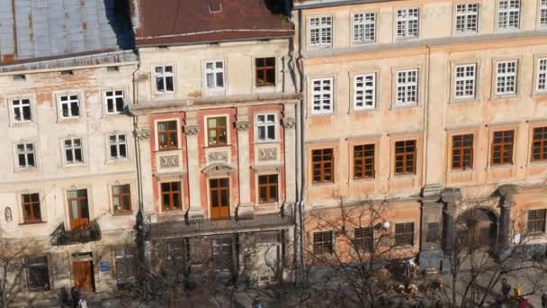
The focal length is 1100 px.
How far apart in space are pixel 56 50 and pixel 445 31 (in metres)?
23.5

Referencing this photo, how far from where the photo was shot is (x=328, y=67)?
6675cm

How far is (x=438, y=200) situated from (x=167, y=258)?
1763cm

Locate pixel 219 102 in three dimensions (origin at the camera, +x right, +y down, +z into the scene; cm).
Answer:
(-326, -309, 6594)

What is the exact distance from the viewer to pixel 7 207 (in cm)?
6719

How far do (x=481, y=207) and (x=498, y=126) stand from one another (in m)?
5.72

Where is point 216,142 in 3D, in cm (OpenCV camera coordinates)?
(-349, -69, 6744)

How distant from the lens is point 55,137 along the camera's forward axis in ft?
217

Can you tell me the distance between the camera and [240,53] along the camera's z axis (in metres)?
65.6

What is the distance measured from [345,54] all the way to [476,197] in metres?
13.4

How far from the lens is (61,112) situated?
2589 inches

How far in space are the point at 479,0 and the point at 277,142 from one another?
48.9 ft

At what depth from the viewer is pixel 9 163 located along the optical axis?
66.1 m

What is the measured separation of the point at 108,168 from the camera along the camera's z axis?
221ft

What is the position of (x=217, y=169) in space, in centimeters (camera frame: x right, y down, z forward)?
(-346, 97, 6788)

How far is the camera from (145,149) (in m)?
66.9

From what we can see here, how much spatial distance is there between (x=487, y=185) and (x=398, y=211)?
6065mm

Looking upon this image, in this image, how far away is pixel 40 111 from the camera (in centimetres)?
6550
